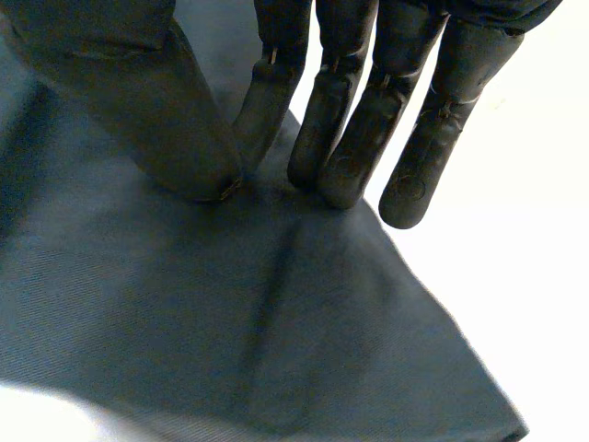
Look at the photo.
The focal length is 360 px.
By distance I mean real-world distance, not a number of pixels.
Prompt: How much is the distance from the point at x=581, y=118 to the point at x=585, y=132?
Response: 2.1 cm.

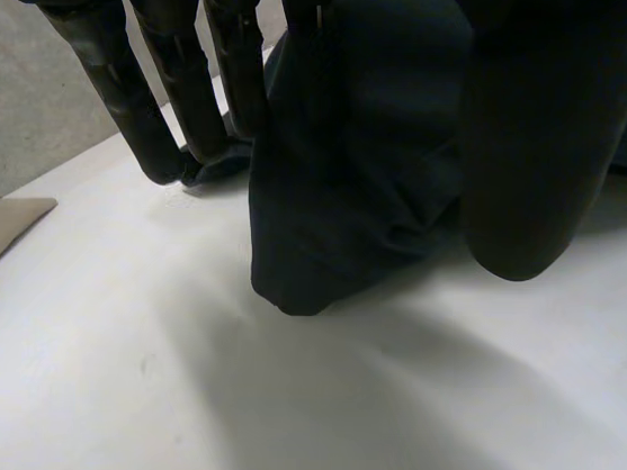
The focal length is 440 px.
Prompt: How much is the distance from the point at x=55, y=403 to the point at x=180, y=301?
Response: 7.1 cm.

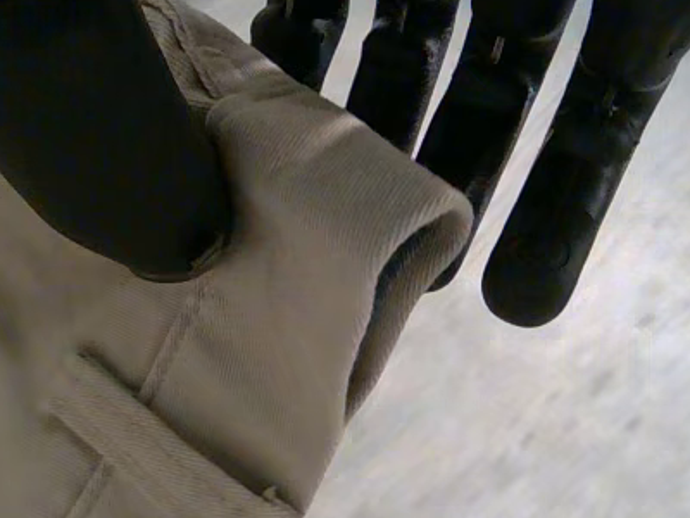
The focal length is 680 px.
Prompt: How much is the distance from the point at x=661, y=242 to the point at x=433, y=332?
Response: 26.6 cm.

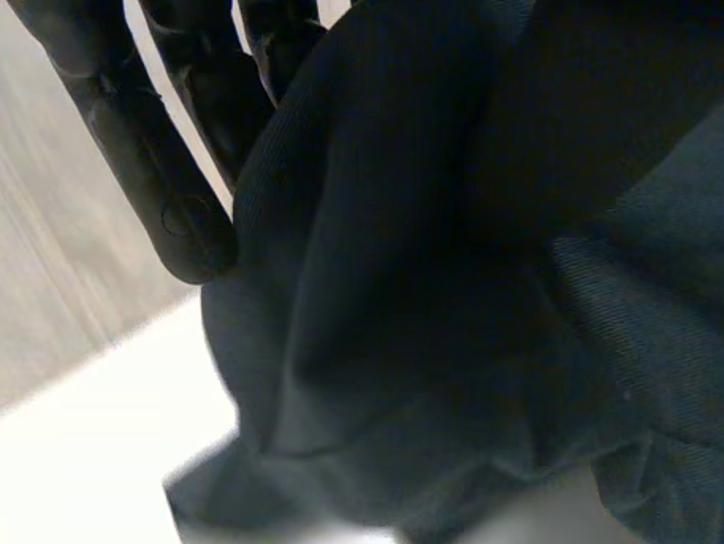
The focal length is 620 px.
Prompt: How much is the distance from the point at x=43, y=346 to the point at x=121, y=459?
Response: 26.1 cm.

